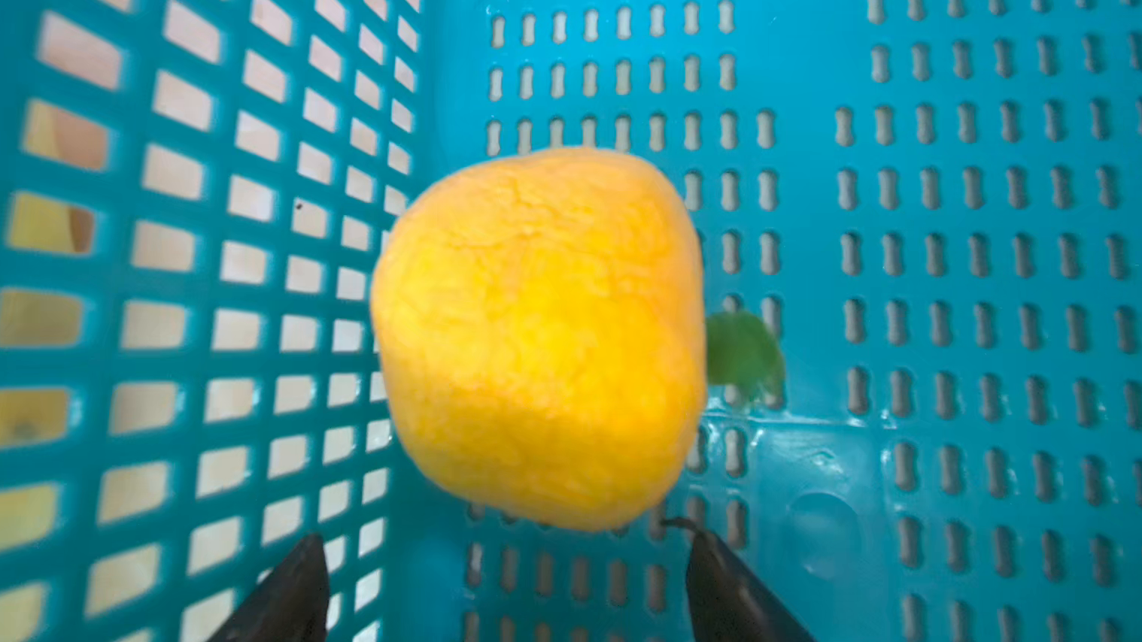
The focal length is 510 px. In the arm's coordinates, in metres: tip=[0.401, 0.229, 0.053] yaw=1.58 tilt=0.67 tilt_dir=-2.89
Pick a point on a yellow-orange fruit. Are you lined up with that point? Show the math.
Yellow-orange fruit: at (536, 342)
Where the gripper would land, going straight down: (525, 508)
Error right in the image ≈ 0.011 m
Error up in the image ≈ 0.036 m
Image right, in the arm's axes = (cos(yaw), sin(yaw)) = (cos(1.58), sin(1.58)) = (-0.009, 1.000)
Image up, in the arm's axes = (-sin(yaw), cos(yaw)) = (-1.000, -0.009)
Move = error right × image right + error up × image up = 0.011 × (-0.009, 1.000) + 0.036 × (-1.000, -0.009) = (-0.036, 0.011) m
Target = tip + move = (0.401, 0.229) + (-0.036, 0.011) = (0.365, 0.240) m
Length of the move = √((-0.036)² + 0.011²) = 0.038 m
Lined up (within 0.02 m)? 0.038 ≥ 0.02, so no
